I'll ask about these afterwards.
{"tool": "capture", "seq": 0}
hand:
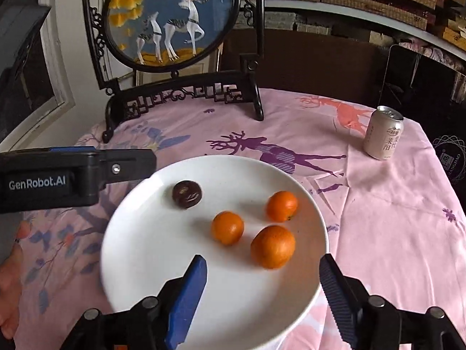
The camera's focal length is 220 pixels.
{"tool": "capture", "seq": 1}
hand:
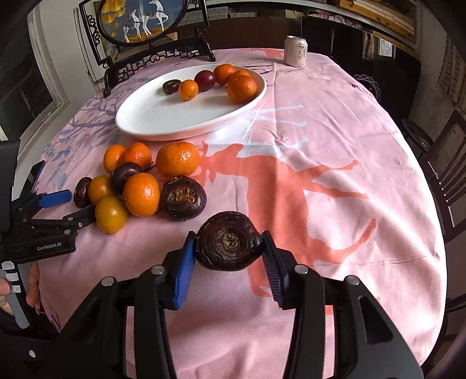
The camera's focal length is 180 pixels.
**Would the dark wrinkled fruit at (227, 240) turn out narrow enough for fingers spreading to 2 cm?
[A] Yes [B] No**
[B]

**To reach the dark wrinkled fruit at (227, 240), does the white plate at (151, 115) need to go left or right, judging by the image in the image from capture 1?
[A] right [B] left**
[A]

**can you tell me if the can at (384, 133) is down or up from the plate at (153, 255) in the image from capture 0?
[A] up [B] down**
[A]

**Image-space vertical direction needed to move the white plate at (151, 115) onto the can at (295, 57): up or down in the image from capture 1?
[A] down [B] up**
[B]

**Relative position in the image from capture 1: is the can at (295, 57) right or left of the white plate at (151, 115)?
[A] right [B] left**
[A]

